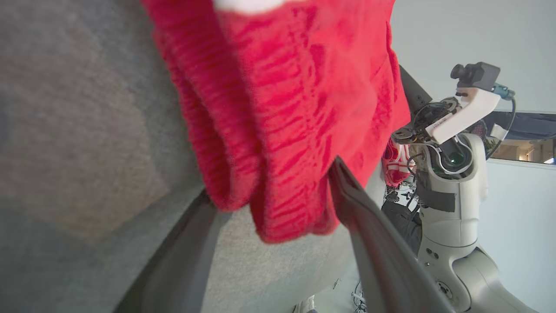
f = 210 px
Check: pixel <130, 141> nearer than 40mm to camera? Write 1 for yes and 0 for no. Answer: 0
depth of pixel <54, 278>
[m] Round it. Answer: ~0.06m
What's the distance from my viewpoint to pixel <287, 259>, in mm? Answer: ~187mm
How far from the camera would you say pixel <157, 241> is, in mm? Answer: ~83mm
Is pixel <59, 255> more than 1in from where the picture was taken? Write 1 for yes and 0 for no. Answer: 1
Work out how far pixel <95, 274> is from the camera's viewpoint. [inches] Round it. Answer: ~3in
